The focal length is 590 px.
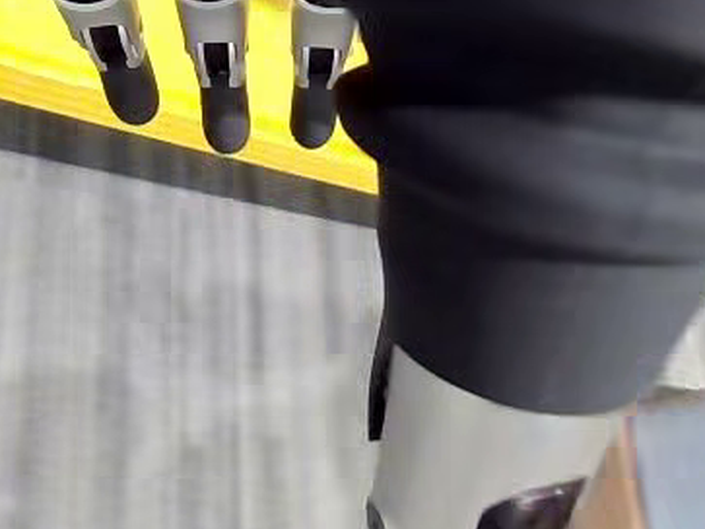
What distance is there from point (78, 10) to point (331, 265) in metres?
0.681

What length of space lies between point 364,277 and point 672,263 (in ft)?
2.544

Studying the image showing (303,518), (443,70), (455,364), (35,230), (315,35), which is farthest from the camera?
(303,518)

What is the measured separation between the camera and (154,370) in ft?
2.069

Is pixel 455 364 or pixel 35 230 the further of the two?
pixel 35 230

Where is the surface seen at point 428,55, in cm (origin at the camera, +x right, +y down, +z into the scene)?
(0.8, -2.2, 5.9)

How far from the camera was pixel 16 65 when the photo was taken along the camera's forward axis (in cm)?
41.9

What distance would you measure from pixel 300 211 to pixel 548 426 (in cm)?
72.9

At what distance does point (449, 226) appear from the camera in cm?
6.8

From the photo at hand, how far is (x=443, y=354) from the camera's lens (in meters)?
0.081

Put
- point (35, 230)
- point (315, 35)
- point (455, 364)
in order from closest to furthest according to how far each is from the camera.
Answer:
1. point (455, 364)
2. point (315, 35)
3. point (35, 230)

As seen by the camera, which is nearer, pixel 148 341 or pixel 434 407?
pixel 434 407

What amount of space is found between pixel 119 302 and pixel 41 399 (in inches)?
4.53

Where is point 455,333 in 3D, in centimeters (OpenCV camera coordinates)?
(1.3, 0.9, 7.8)

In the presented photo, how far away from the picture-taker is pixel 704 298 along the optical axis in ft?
0.238

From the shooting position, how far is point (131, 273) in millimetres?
634

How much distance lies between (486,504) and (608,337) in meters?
0.032

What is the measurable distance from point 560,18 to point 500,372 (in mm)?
44

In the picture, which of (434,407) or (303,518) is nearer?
(434,407)

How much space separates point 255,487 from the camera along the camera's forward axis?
2.209 feet

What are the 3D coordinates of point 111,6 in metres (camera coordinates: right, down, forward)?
(-0.055, -0.059, 0.129)

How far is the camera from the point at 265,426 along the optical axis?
69.5 centimetres

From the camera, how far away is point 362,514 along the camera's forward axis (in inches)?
29.56
